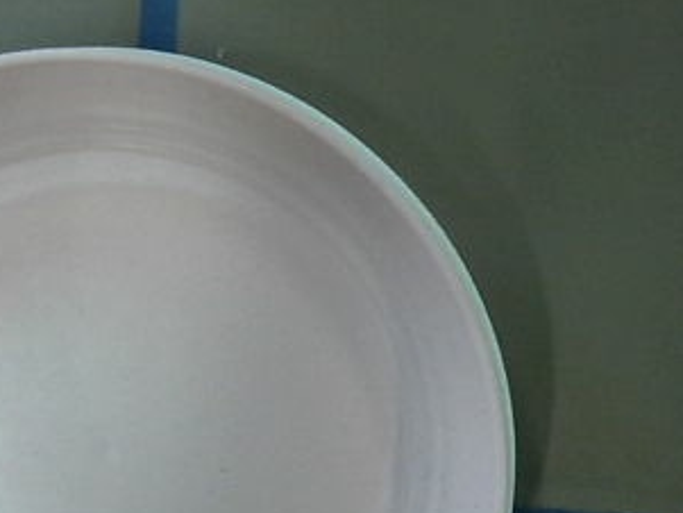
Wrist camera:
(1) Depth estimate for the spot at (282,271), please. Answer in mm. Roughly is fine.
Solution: From where the picture was taken, the spot at (282,271) is about 275 millimeters away.
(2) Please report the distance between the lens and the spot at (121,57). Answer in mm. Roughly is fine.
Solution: The spot at (121,57) appears at a camera distance of 254 millimeters.
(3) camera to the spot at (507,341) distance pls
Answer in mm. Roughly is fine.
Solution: The spot at (507,341) is at a depth of 281 millimeters.
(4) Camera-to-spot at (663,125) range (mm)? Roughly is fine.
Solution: The spot at (663,125) is at a depth of 277 millimeters.
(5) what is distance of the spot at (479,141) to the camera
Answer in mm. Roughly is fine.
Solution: The depth of the spot at (479,141) is 278 millimeters.
